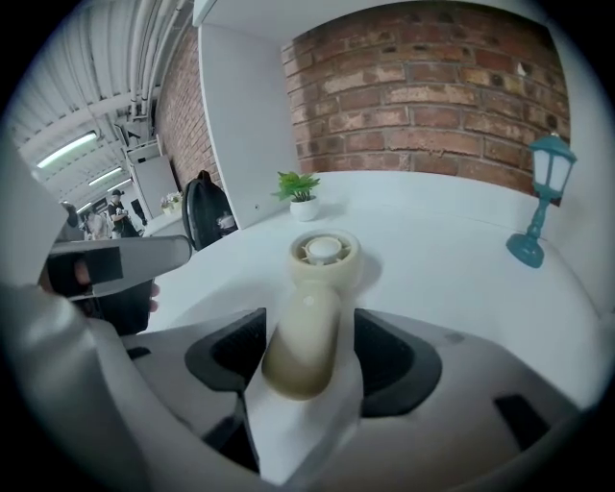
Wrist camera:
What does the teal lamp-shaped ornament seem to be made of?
It seems to be made of painted plastic or metal with pale panels.
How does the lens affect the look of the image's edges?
The wide fisheye lens bends the scene and leaves dark, rounded corners.
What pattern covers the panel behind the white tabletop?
Reddish-brown brickwork
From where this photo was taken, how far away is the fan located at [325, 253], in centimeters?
12.8 cm
